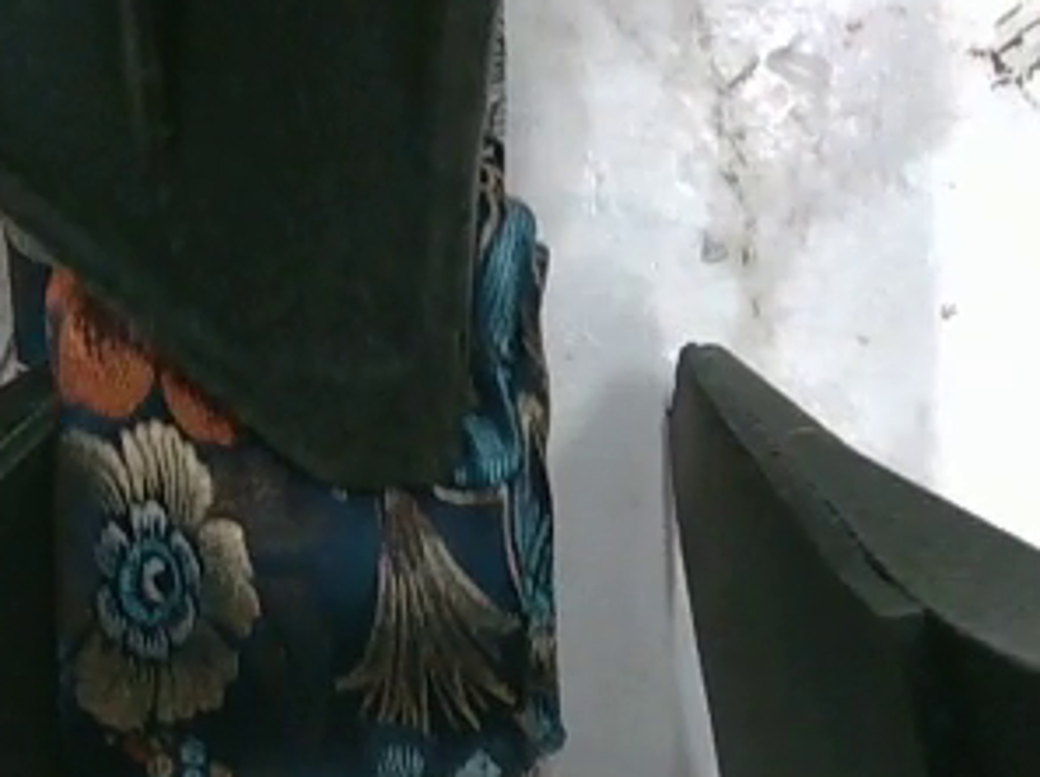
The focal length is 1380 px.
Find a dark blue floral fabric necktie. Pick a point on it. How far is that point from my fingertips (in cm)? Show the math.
Where the fingertips would meet: pixel (402, 382), depth ~ 14.9 cm
Dark blue floral fabric necktie: pixel (285, 638), depth ~ 10.8 cm
Forward = object depth - fingertip depth = 10.8 - 14.9 = -4.1 cm
Right of the fingertips ~ -0.8 cm
Down from the fingertips ~ 1.5 cm
Distance = sqrt(forward**2 + right**2 + down**2) = sqrt((-4.1)**2 + (-0.8)**2 + 1.5**2) = 4.4 cm
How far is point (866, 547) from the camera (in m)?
0.09
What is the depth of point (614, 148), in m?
0.16
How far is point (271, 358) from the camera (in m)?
0.10
